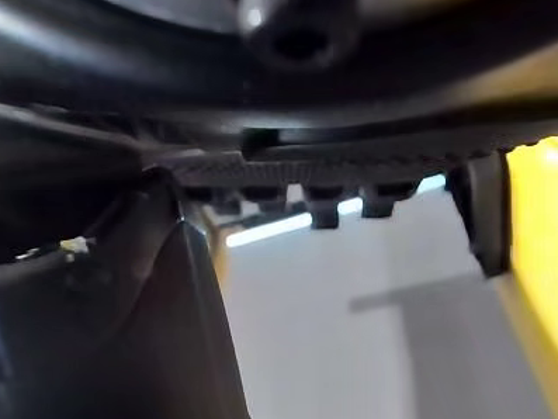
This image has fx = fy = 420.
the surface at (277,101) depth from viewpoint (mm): 62
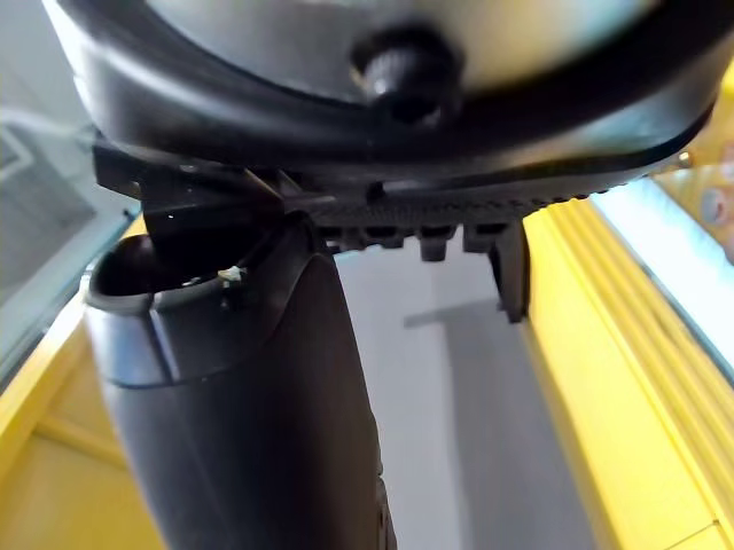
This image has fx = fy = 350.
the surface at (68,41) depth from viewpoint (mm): 52
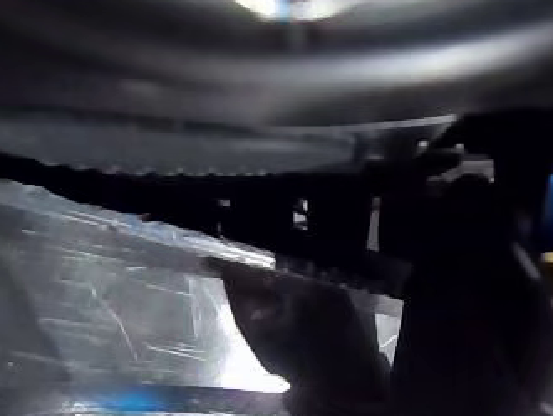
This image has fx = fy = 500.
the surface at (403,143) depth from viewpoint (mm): 62
